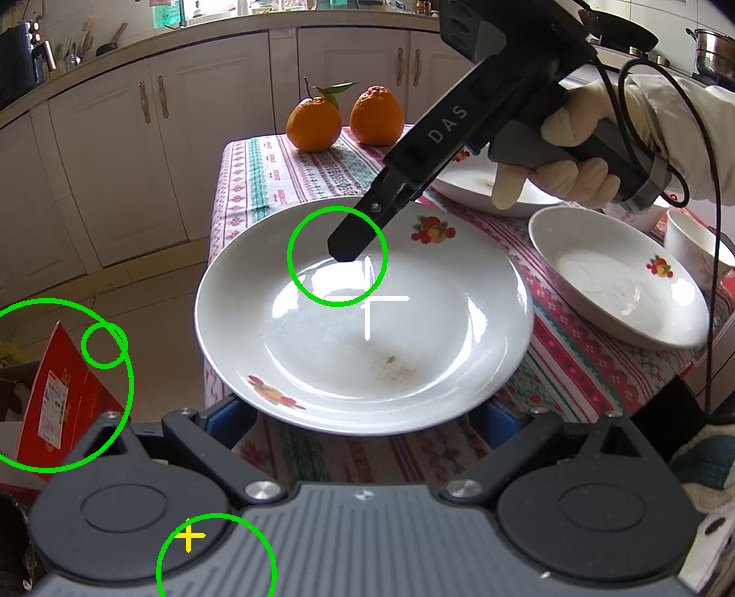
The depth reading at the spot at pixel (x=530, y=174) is 18.0 centimeters.
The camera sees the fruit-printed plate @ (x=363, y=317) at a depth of 18.6 centimeters.
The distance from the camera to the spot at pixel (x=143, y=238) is 101.6 centimeters.
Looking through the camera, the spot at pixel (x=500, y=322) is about 16.2 centimeters away.
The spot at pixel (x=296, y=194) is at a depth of 33.7 centimeters.
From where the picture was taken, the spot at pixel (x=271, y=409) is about 11.2 centimeters away.
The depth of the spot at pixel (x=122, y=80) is 64.6 centimeters.
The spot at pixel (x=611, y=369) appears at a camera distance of 17.6 centimeters.
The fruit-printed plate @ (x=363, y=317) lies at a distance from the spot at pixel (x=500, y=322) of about 7.3 centimeters.
